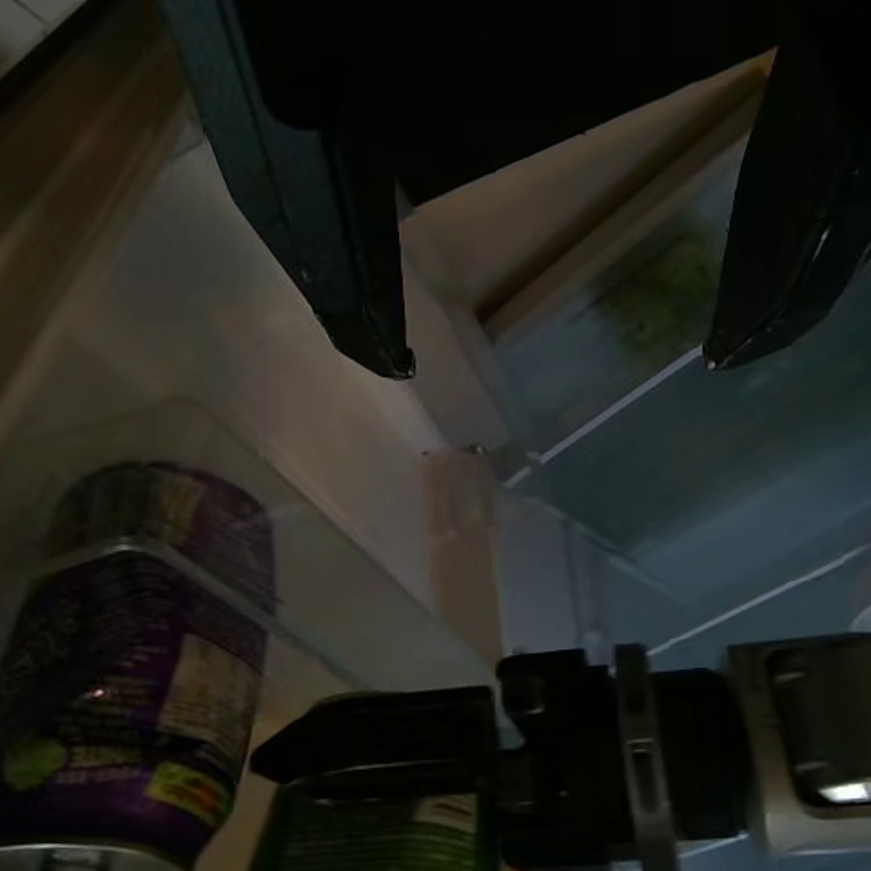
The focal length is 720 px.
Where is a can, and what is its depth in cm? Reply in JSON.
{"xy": [102, 761], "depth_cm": 15.1}
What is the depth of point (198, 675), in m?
0.173
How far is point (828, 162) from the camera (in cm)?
7.1
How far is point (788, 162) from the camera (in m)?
0.079
